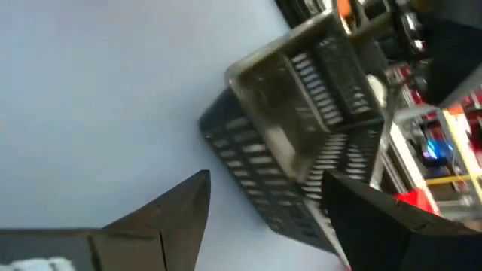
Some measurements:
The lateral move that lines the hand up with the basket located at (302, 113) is 39 millimeters right.
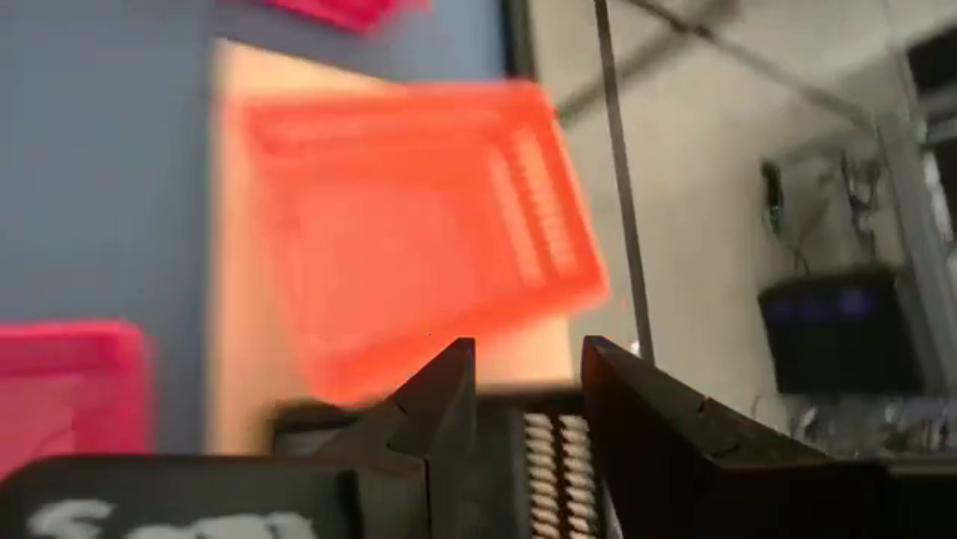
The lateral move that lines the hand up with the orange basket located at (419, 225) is 43 millimeters left.
